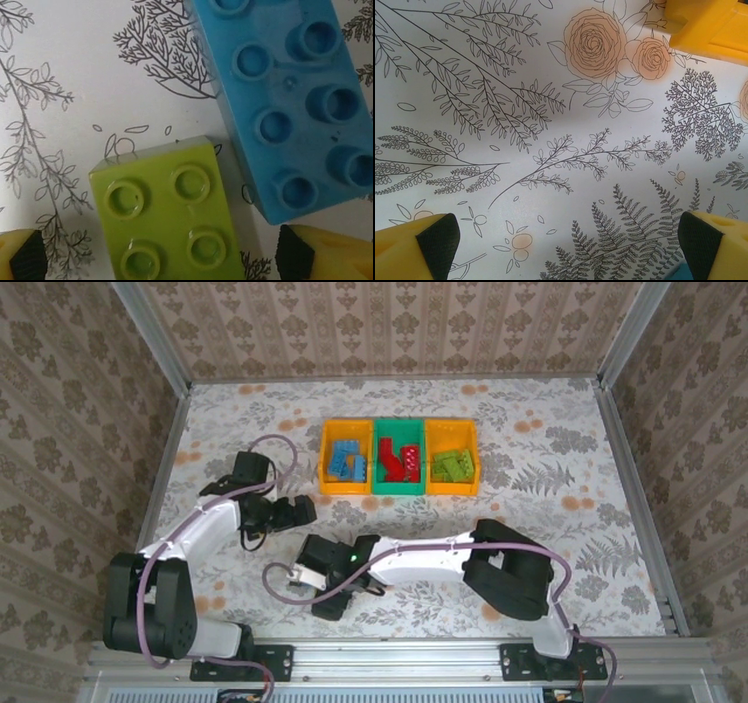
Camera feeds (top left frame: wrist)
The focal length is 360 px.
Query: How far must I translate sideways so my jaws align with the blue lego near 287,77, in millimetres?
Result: 30 mm to the right
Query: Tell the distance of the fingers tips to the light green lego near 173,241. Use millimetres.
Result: approx. 8 mm
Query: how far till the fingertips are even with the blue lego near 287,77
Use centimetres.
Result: approx. 1 cm
